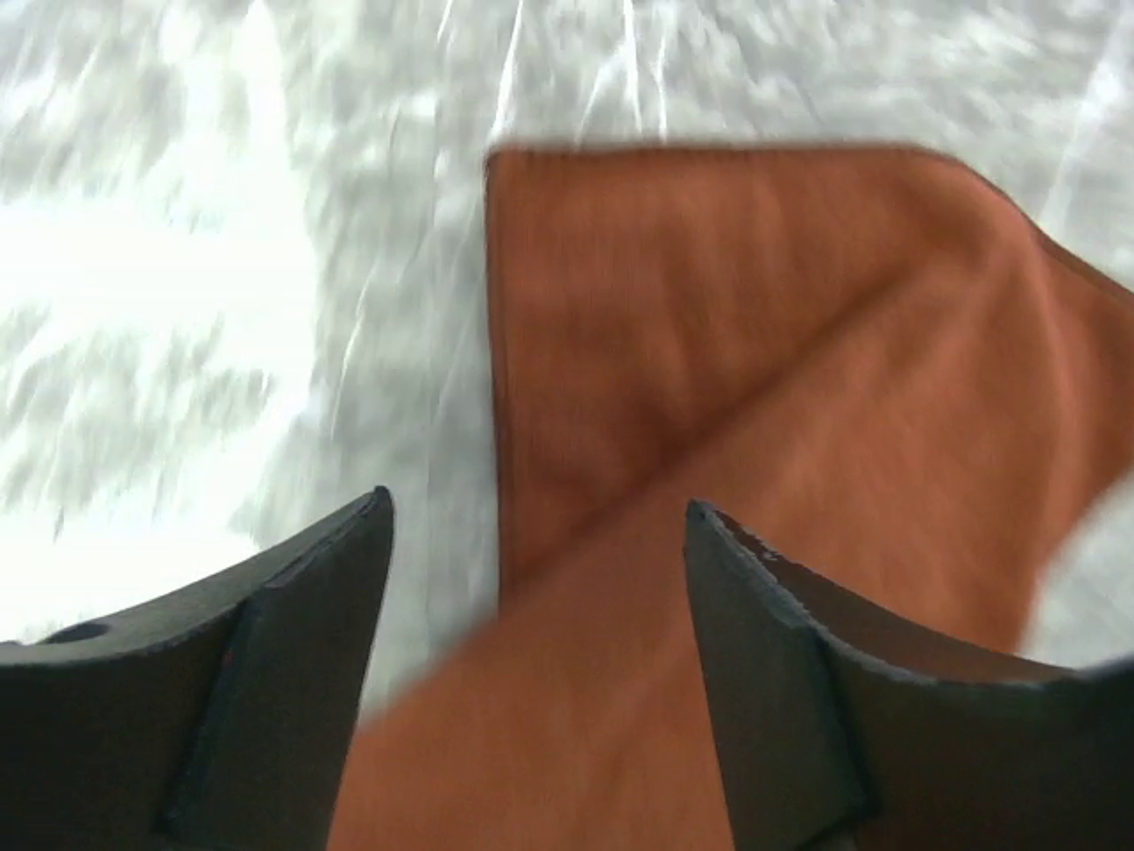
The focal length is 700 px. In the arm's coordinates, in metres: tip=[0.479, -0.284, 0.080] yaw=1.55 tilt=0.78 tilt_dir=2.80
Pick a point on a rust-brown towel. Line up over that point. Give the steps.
Rust-brown towel: at (833, 344)
Spot straight below the gripper: (485, 460)
Error right in the picture ≈ 0.112 m
Error up in the picture ≈ 0.035 m
Picture right, in the arm's axes = (cos(yaw), sin(yaw)) = (cos(1.55), sin(1.55)) = (0.021, 1.000)
Picture up, in the arm's axes = (-sin(yaw), cos(yaw)) = (-1.000, 0.021)
Move = error right × picture right + error up × picture up = 0.112 × (0.021, 1.000) + 0.035 × (-1.000, 0.021) = (-0.033, 0.113) m
New position = tip + move = (0.479, -0.284) + (-0.033, 0.113) = (0.446, -0.171) m
Length of the move = √((-0.033)² + 0.113²) = 0.118 m
Lined up before the move (within 0.02 m)? 0.118 ≥ 0.02, so no
